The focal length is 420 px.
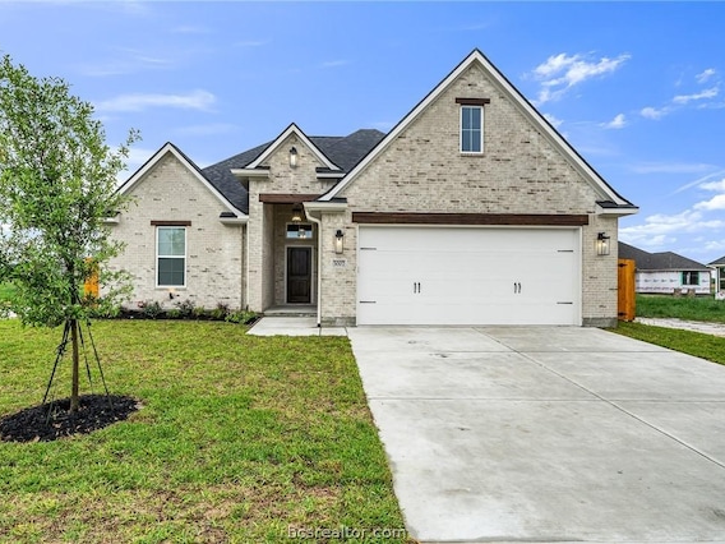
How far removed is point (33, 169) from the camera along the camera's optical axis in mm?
4111

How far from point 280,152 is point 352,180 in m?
3.39

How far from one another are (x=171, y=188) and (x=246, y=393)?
10.1m

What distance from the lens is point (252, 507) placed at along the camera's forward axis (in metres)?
2.79

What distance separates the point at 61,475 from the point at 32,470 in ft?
1.00

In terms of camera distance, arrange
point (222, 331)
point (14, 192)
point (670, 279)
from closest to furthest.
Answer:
point (14, 192)
point (222, 331)
point (670, 279)

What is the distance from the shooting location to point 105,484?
3.05 meters

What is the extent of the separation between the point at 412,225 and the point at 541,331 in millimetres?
4145

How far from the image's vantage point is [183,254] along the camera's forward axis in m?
13.3

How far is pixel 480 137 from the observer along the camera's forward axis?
36.7ft

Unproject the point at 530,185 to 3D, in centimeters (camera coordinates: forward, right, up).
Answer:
(1125, 439, 226)

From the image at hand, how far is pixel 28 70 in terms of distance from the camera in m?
4.11

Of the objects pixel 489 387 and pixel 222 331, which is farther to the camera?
pixel 222 331

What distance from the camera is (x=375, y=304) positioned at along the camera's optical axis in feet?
36.3

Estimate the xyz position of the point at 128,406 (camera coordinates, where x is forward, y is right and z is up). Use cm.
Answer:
(468, -265, -152)

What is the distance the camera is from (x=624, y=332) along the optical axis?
35.3ft

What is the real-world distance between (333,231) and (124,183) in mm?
7115

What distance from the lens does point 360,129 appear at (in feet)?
59.1

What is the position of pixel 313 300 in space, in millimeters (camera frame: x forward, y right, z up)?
(15700, -1847, -1068)

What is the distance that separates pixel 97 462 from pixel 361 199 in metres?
8.54

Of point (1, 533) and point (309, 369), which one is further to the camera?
point (309, 369)

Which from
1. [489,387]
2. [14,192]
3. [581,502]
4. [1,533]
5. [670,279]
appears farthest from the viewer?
[670,279]

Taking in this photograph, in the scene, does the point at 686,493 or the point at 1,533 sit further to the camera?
the point at 686,493
